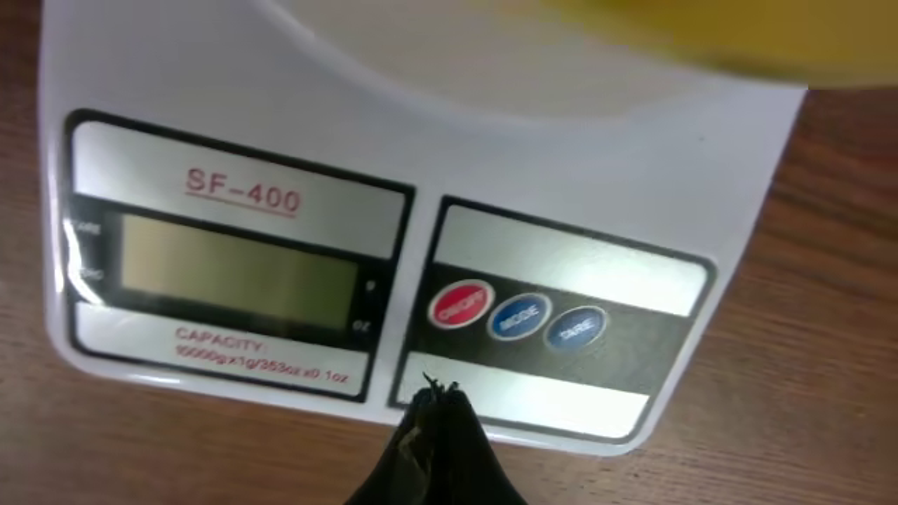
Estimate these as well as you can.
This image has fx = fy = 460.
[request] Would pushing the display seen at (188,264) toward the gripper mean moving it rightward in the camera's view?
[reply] Yes.
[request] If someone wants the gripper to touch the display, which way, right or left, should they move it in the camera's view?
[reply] Left.
